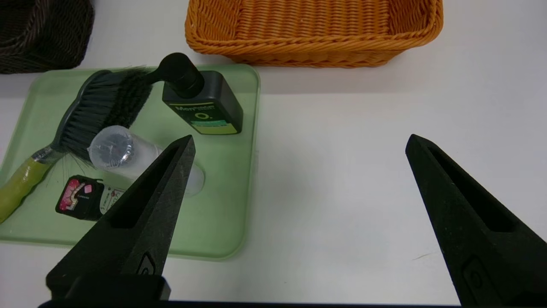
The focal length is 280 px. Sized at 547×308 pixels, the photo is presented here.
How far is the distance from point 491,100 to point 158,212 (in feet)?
1.35

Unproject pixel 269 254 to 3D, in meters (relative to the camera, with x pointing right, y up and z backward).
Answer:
(-0.007, -0.116, -0.327)

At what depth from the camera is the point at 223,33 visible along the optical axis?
0.40m

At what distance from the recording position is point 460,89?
355 mm

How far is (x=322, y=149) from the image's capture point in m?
0.36

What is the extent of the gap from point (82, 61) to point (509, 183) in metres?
0.64

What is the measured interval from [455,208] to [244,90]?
348mm

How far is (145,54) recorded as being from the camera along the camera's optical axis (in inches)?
17.66

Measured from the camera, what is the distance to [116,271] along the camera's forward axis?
6.0cm

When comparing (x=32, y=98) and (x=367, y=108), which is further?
(x=32, y=98)

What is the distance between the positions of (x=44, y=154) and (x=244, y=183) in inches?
11.16

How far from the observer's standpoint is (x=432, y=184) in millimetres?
98

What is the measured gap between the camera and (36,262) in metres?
0.37

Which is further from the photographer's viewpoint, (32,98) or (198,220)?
(32,98)

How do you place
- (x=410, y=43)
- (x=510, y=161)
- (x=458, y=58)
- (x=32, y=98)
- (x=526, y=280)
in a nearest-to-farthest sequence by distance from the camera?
(x=526, y=280) → (x=410, y=43) → (x=510, y=161) → (x=458, y=58) → (x=32, y=98)

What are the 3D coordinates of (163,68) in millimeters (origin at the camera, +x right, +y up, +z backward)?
(-105, 81, -257)

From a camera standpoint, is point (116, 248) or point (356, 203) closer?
point (116, 248)

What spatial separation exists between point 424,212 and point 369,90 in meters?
0.17

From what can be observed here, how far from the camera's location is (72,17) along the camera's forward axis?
17.15 inches

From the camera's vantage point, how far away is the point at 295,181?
0.35 meters

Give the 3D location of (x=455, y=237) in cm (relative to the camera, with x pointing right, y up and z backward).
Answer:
(5.5, -2.5, -8.3)

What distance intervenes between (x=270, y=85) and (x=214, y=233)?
21.5 centimetres

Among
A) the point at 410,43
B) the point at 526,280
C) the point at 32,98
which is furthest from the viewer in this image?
the point at 32,98
